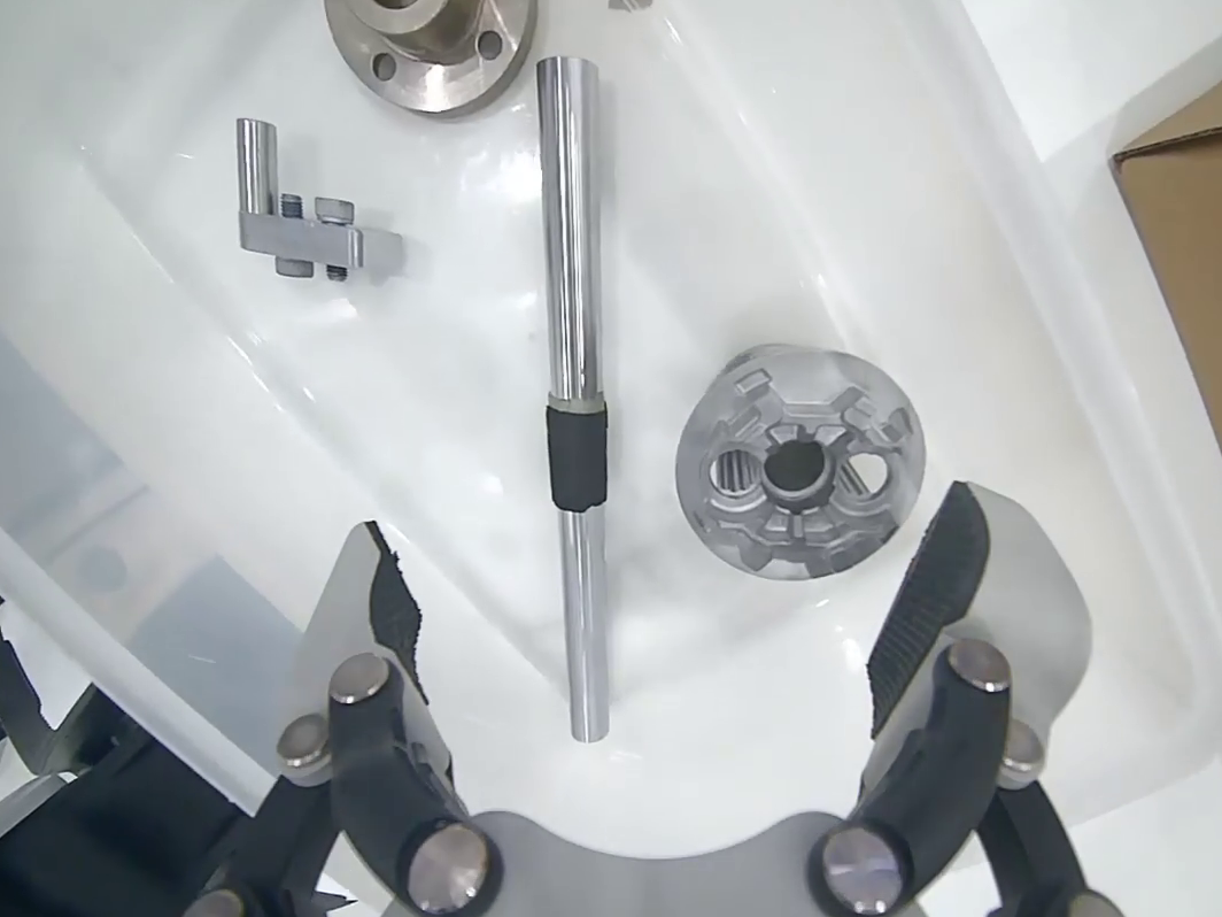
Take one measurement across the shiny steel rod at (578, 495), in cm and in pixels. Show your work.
True size ~ 25.7 cm
Opposite edges: (566, 57), (585, 741)
Size in pixels = sqrt((585 - 566)**2 + (741 - 57)**2) = 684 px
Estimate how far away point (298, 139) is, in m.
0.172
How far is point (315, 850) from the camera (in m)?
0.071
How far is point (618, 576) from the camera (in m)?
0.223
